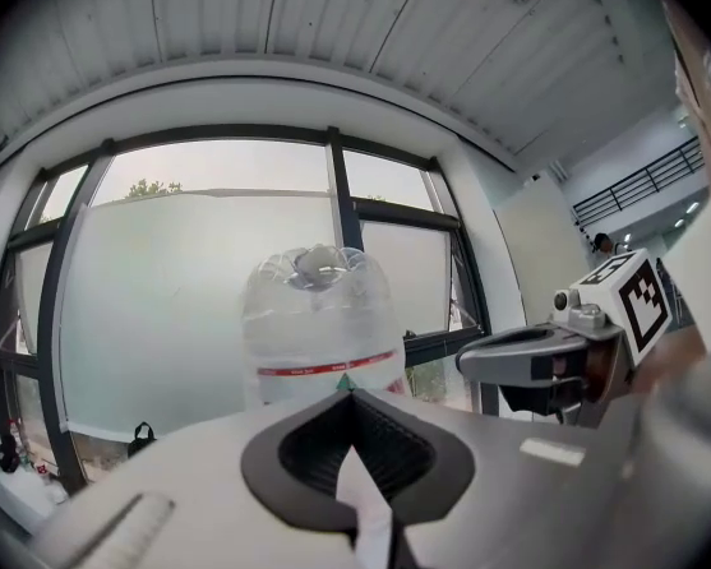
Let me know the depth of the spot at pixel (193, 398). Report lengths in inches. Digits only.
23.3
When you look at this picture and think about how far things are from the camera, which would you say is nearer, the bottle at pixel (317, 331) or the spot at pixel (365, 207)?
bottle at pixel (317, 331)
From the camera's point of view, is the spot at pixel (381, 376) more than 16 inches away? Write 1 for yes and 0 for no.
0
What's the straight distance from the bottle at pixel (317, 331) over to the spot at pixel (402, 220) (inches)? Digits only.
44.5
Can you tell me whether the spot at pixel (402, 220) or the spot at pixel (215, 251) is closer to the camera?
spot at pixel (215, 251)
